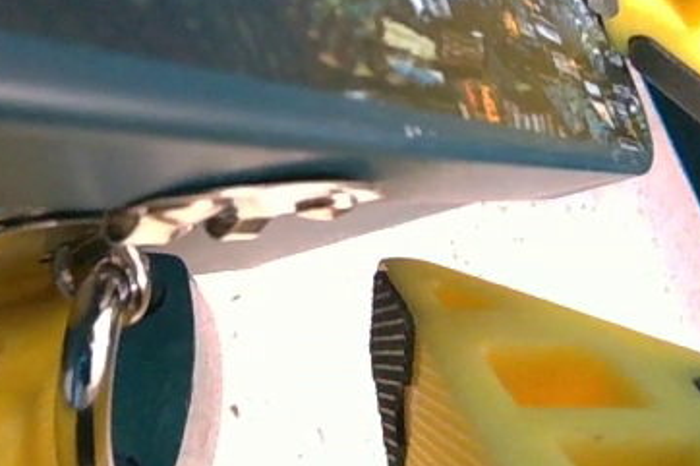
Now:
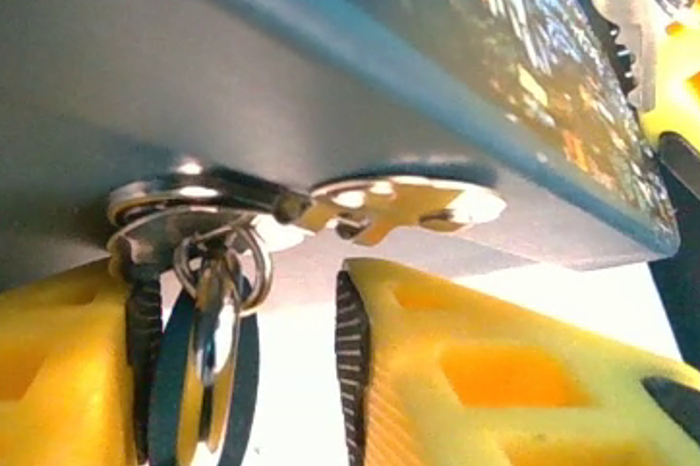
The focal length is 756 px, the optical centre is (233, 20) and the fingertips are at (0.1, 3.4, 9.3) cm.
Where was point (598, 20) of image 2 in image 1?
out of view
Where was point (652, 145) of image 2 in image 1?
[622, 53]
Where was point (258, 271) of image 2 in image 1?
[133, 279]
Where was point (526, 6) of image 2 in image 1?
out of view
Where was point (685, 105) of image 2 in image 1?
[651, 5]
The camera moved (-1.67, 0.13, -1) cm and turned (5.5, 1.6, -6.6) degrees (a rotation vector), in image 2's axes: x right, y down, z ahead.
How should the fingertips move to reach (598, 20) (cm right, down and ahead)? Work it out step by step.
Same point in image 1: out of view, so can't triangulate
Depth ≈ 12.2 cm
Right of the camera = (x - centre x) × depth / focal length = (598 - 233) × 12.2 / 756 = 5.9 cm
Down from the camera = (y - centre y) × depth / focal length = (20 - 20) × 12.2 / 756 = 0.0 cm
Offset = (right, down, depth) - fingertips = (5.9, 0.0, 12.2) - (0.1, 3.4, 9.3) = (5.8, -3.4, 2.9) cm
Between the fingers? no
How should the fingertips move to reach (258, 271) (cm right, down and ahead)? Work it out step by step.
Same point in image 1: (133, 279)
Lens distortion: small
Without the rotation = (133, 279) rotated by (-5.5, -1.6, 6.6) degrees = (73, 349)
Disparity in x = 73 - 258 = -185 px
Pixels from centre = 73 - 233 = -160 px
Depth = (focal length × move right - pixels from centre × move ahead) / disparity = (756 × (-1.67) - (-160) × (-1)) / (-185) = (-1262.52 - 160) / (-185) = -1422.52 / (-185) = 7.7 cm
Right of the camera = (x - centre x) × depth / focal length = (258 - 233) × 7.7 / 756 = 0.3 cm
Down from the camera = (y - centre y) × depth / focal length = (271 - 20) × 7.7 / 756 = 2.6 cm
Offset = (right, down, depth) - fingertips = (0.3, 2.6, 7.7) - (0.1, 3.4, 9.3) = (0.2, -0.8, -1.6) cm
Between the fingers? maybe
